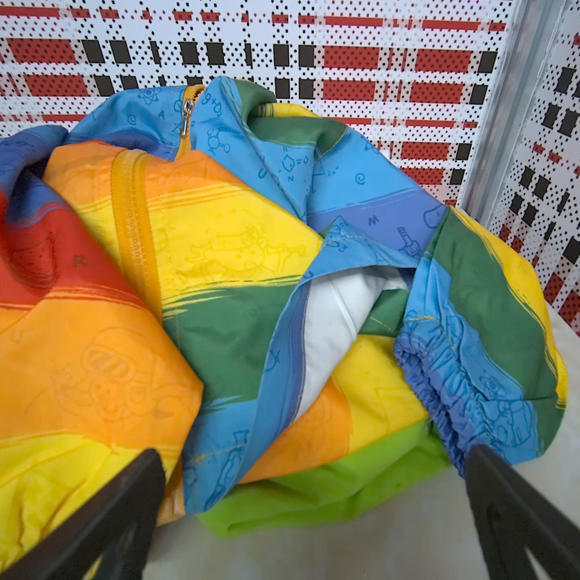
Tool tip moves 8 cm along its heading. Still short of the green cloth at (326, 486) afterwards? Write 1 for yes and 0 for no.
0

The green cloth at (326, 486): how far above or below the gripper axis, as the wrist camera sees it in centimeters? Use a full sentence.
Looking through the wrist camera, the vertical separation between the gripper's forward line and the green cloth at (326, 486) is 6.7 cm down.

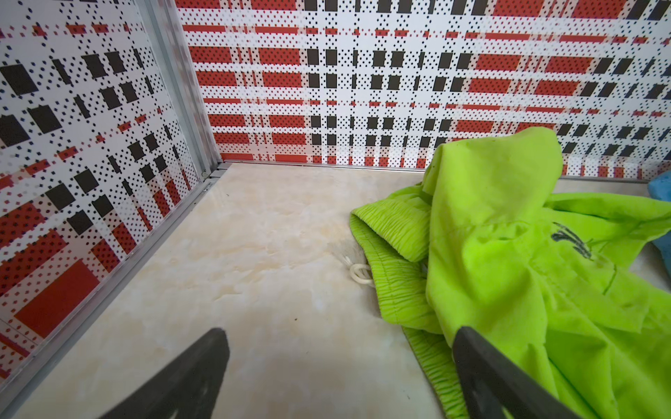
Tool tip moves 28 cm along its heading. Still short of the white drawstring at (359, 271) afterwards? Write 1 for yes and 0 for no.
0

